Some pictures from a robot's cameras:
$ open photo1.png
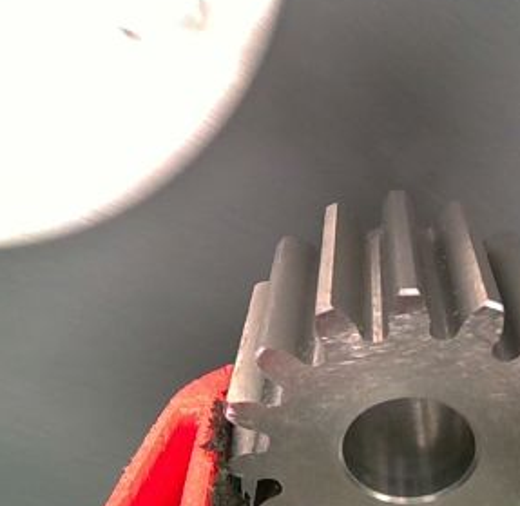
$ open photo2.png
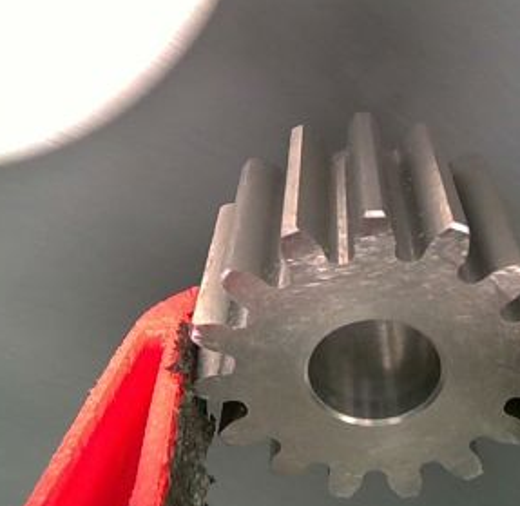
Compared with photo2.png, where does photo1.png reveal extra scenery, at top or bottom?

Top.

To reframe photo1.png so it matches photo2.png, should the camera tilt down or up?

Down.

